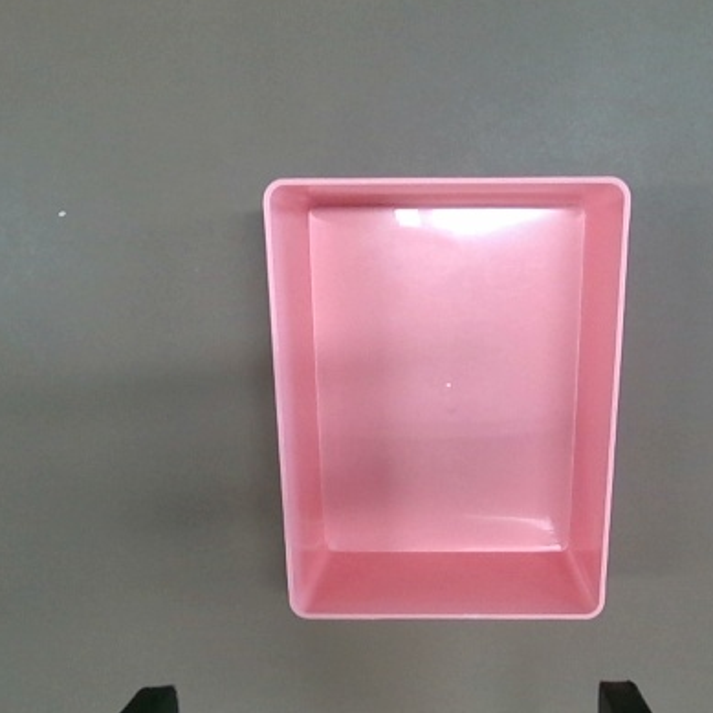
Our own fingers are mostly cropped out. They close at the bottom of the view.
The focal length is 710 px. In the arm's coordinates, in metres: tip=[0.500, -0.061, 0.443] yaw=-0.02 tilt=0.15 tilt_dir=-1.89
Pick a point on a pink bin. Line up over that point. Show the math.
Pink bin: at (446, 310)
Where the gripper would land: (440, 372)
Offset right in the picture ≈ 0.005 m
Offset up in the picture ≈ 0.051 m
Picture right, in the arm's axes = (cos(yaw), sin(yaw)) = (cos(-0.02), sin(-0.02)) = (1.000, -0.020)
Picture up, in the arm's axes = (-sin(yaw), cos(yaw)) = (0.020, 1.000)
Move = offset right × picture right + offset up × picture up = 0.005 × (1.000, -0.020) + 0.051 × (0.020, 1.000) = (0.006, 0.051) m
New position = tip + move = (0.500, -0.061) + (0.006, 0.051) = (0.506, -0.010) m
Distance to move = √(0.006² + 0.051²) = 0.051 m
Lined up before the move (within 0.02 m)? 0.051 ≥ 0.02, so no
